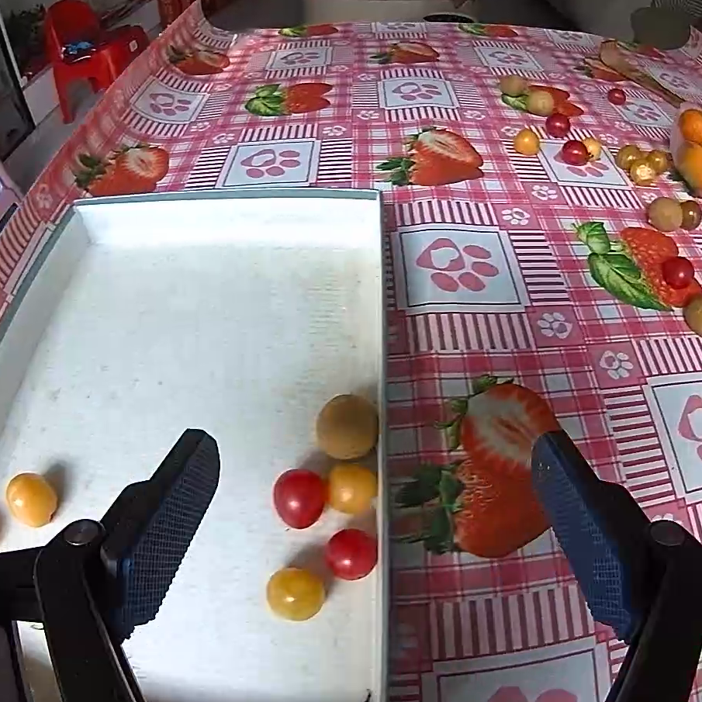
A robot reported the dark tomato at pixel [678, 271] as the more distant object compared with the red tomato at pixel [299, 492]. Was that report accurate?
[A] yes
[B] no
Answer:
A
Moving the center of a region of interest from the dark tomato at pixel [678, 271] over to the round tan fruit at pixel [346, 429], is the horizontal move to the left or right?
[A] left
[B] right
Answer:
A
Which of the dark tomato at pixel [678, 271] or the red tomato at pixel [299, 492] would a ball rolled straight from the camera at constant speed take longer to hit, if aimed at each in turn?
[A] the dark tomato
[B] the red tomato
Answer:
A
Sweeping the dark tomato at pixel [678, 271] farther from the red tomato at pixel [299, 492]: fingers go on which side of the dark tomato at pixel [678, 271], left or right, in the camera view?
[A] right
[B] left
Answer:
B
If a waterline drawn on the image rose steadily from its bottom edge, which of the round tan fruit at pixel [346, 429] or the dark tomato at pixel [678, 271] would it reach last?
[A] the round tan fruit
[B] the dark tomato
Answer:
B
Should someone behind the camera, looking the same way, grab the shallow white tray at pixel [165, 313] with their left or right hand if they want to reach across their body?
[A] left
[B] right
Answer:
B
